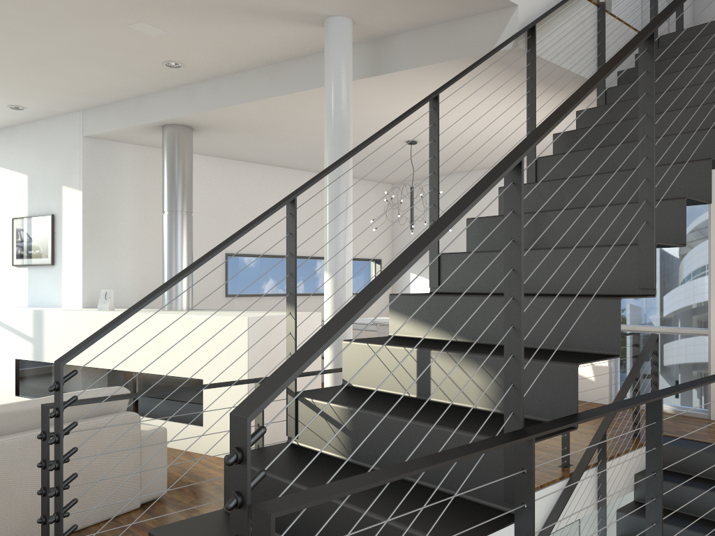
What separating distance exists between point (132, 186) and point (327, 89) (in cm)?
261

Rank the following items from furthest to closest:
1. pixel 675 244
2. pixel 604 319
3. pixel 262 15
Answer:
pixel 262 15 → pixel 675 244 → pixel 604 319

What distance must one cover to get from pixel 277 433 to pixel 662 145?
2.62 metres

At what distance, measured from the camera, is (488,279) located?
238 centimetres

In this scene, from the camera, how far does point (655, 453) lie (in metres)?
1.82

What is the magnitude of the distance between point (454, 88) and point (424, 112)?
1.76 ft

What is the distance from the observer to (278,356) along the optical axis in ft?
12.5

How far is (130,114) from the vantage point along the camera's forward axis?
4.57 meters

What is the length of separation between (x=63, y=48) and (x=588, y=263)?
3.18 metres

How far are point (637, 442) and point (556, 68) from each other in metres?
2.43

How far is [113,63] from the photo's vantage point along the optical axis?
383 centimetres

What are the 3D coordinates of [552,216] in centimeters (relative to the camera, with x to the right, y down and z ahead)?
(77, -27, 245)

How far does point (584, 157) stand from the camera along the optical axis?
2.87 meters

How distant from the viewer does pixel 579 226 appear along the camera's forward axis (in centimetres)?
237

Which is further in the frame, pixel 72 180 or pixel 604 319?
pixel 72 180

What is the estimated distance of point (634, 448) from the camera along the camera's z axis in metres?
3.93

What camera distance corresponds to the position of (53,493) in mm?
1571

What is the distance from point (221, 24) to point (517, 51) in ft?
5.05

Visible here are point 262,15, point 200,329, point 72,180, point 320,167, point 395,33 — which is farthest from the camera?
point 320,167

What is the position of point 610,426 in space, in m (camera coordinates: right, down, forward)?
(1.84, 1.03, 4.49)

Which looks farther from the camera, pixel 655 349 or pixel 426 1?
pixel 655 349

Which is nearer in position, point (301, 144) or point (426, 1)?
point (426, 1)

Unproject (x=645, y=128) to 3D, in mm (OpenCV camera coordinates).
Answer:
(900, -486, 1935)
